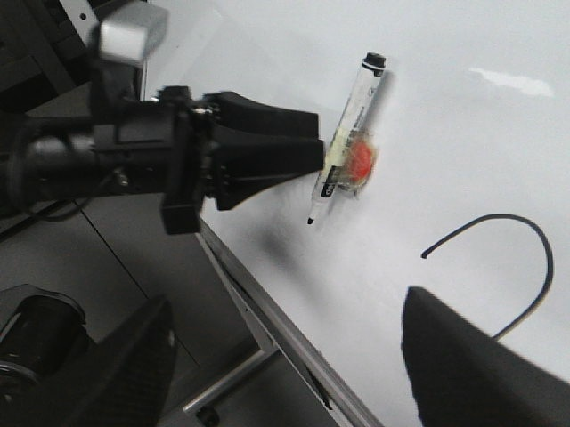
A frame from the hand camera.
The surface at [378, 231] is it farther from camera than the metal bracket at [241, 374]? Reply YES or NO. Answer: NO
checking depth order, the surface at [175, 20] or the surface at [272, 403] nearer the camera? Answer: The surface at [175, 20]
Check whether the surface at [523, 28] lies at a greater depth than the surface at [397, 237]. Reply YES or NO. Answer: NO
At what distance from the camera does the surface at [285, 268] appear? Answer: 42 cm
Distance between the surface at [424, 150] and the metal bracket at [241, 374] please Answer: 127 cm
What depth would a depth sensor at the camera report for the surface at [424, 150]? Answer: 28 cm
